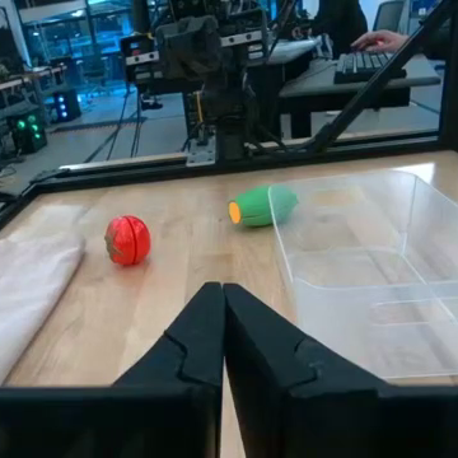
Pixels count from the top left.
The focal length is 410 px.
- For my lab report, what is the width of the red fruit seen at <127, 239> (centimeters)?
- Approximately 4.8 cm.
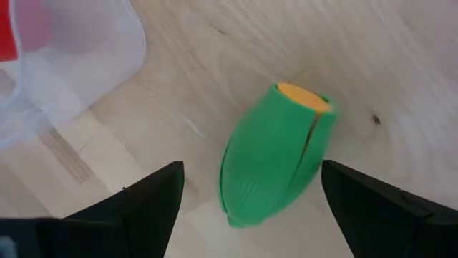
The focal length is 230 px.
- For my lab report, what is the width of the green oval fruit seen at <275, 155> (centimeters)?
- Approximately 4.7 cm.
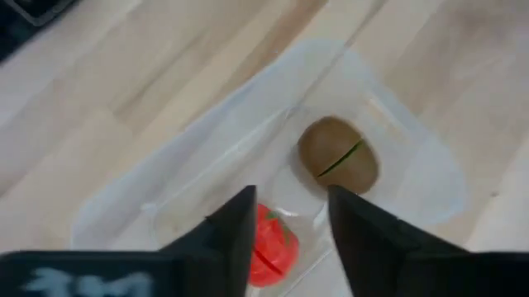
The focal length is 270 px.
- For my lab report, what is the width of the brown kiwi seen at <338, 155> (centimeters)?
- Approximately 6.4 cm.
